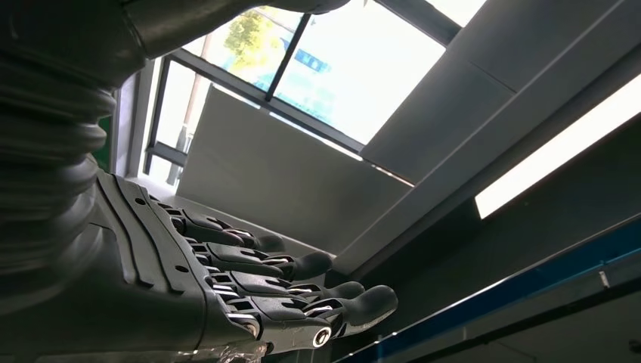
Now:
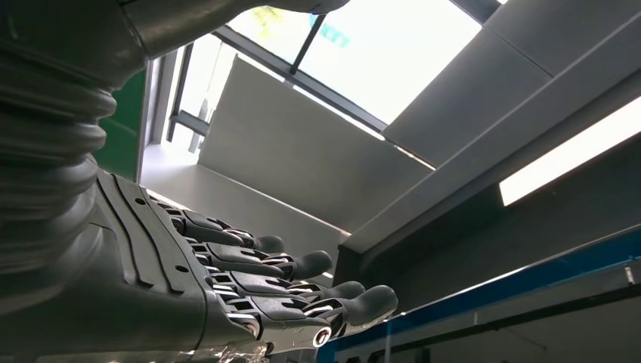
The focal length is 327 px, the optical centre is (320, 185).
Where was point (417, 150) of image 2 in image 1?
[395, 169]
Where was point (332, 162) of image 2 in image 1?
[312, 185]
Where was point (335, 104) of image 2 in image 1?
[311, 128]
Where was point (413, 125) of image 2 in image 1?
[389, 145]
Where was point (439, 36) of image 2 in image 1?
[407, 59]
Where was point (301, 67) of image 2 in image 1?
[276, 94]
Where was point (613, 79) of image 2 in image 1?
[569, 92]
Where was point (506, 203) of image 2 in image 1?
[482, 216]
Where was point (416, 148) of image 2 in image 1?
[394, 167]
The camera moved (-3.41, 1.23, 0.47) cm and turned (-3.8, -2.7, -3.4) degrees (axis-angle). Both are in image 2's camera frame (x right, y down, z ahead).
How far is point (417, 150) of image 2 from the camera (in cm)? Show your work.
Match in image 1: (395, 169)
Lens distortion: small
Corrected for the turn = (395, 169) rotated by (3.8, 2.7, 3.4) degrees = (413, 152)
Parallax in x = 413 - 417 = -4 px, too small to triangulate
Depth ≈ 293.6 cm
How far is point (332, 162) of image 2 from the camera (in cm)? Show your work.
Match in image 1: (312, 185)
Lens distortion: small
Corrected for the turn = (312, 185) rotated by (3.8, 2.7, 3.4) degrees = (328, 163)
Parallax in x = 328 - 332 = -4 px, too small to triangulate
Depth ≈ 326.2 cm
